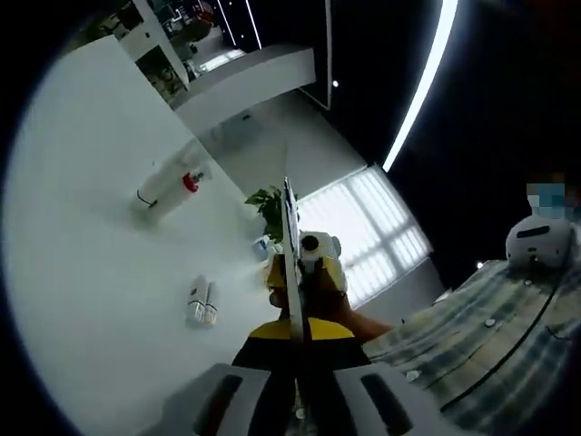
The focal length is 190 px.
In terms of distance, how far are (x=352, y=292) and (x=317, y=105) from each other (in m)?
3.39

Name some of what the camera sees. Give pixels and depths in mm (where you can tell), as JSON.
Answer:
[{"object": "thin flat card", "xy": [290, 245]}, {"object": "white table", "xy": [82, 227]}, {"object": "red cap", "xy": [190, 183], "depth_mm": 313}]

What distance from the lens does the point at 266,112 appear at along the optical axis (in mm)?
3158

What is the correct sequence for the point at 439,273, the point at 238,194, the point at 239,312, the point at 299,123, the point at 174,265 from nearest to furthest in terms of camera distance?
the point at 174,265 → the point at 239,312 → the point at 238,194 → the point at 439,273 → the point at 299,123

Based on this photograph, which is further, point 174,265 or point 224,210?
point 224,210

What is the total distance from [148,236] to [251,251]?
0.69 metres

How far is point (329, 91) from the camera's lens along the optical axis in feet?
8.35

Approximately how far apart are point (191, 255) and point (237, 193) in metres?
1.12

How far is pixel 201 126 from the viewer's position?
7.543 feet

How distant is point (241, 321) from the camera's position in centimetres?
46.9

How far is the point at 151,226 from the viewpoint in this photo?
1.001ft

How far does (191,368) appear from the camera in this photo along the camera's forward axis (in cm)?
20.7

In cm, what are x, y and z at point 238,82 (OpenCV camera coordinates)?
(-83.2, -202.1, 195.2)

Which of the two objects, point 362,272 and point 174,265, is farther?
point 362,272

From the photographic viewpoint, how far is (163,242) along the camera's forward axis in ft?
1.08

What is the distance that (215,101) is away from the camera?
2057mm

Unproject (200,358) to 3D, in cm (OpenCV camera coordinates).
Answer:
(-17.0, 22.0, 24.2)

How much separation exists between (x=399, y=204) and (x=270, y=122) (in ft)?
8.78
